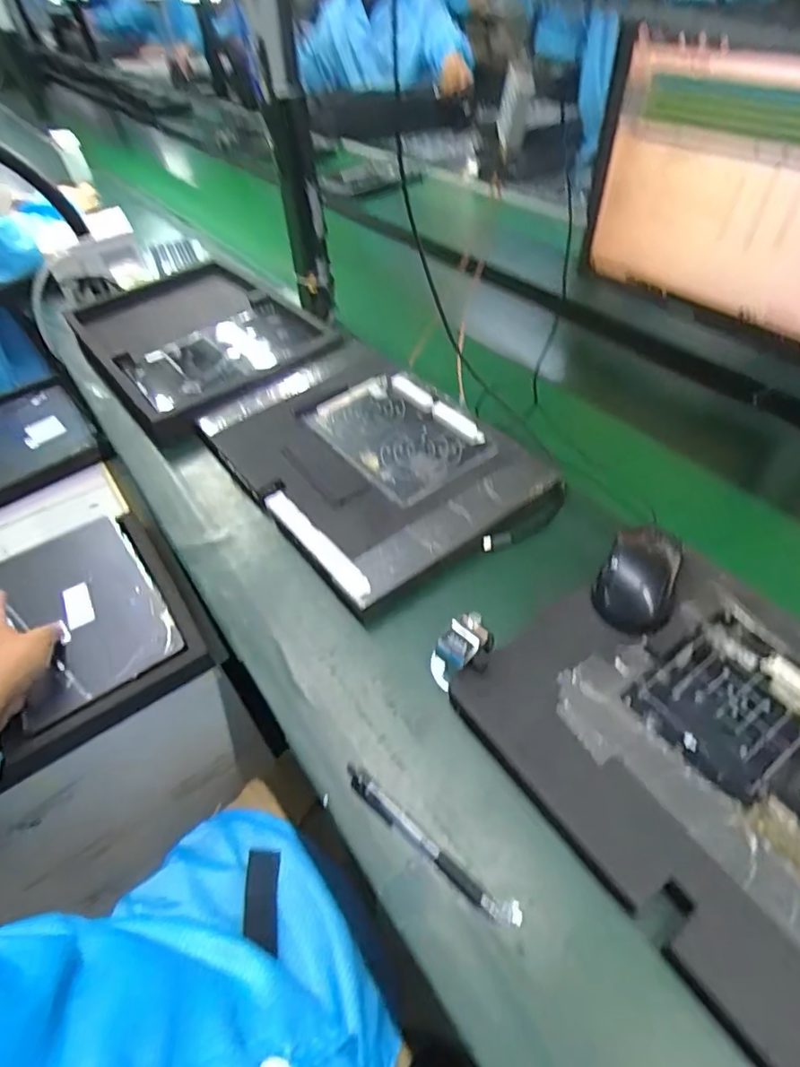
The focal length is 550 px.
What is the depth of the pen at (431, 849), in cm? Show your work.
Edge pixels: (347, 773), (522, 924)
True size parallel to the image plane ≈ 16.2 cm
Size in pixels = √((522 - 347)² + (924 - 773)²) = 231 px
Depth = focal length · true size / size in pixels = 550 · 16.2 / 231 = 38.6 cm
